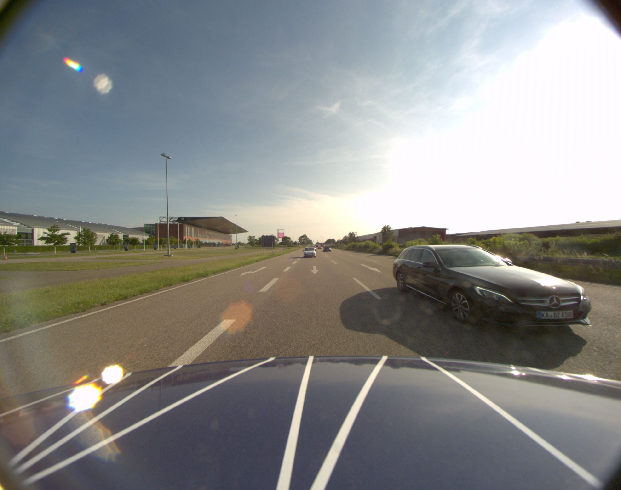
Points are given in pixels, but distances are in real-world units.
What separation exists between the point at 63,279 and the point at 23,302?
13.5m

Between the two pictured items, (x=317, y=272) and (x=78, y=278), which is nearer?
(x=317, y=272)

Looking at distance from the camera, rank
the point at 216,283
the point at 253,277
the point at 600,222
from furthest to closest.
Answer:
the point at 600,222 → the point at 253,277 → the point at 216,283

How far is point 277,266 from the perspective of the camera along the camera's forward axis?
18.2 metres

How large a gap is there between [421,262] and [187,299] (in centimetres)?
811

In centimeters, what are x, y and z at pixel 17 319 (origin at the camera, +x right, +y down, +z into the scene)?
(-786, 191, 582)

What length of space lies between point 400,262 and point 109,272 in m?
27.0

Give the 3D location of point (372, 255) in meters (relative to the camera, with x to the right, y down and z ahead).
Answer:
(7.90, 1.10, 28.28)

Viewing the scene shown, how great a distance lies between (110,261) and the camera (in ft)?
110

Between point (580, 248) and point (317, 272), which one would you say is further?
point (580, 248)

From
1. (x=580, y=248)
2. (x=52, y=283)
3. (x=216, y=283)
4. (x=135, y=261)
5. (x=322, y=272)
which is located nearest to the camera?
(x=216, y=283)

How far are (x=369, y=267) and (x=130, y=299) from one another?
41.7 ft

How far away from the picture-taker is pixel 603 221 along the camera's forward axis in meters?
55.6

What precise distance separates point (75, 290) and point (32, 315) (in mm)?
4120

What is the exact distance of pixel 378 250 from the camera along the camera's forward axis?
107 feet

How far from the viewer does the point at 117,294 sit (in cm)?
843

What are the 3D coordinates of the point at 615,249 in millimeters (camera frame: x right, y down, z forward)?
(32720, 257, 23498)

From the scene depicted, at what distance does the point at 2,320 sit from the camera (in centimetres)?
576

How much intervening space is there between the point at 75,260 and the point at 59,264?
7222mm

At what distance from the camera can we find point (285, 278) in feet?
37.5

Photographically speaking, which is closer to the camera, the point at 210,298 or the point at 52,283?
the point at 210,298

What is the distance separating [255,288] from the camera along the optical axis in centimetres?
898

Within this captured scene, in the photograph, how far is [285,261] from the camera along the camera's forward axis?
23.4 m
